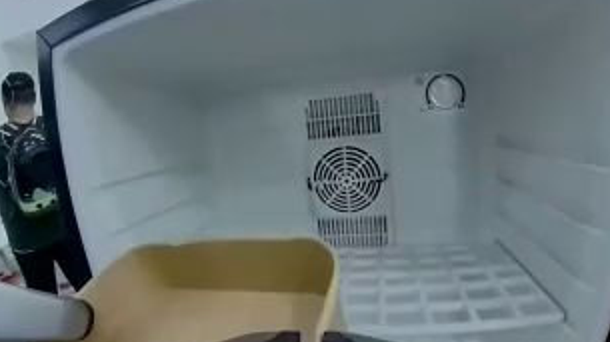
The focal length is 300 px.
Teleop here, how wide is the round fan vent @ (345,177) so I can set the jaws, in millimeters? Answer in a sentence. Edge to edge, the round fan vent @ (345,177) spans 81 mm.
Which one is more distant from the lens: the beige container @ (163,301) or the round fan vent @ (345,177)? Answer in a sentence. Of the beige container @ (163,301) and the round fan vent @ (345,177), the camera is farther from the round fan vent.
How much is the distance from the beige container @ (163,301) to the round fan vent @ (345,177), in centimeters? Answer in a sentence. The distance of the beige container @ (163,301) from the round fan vent @ (345,177) is about 23.5 cm.
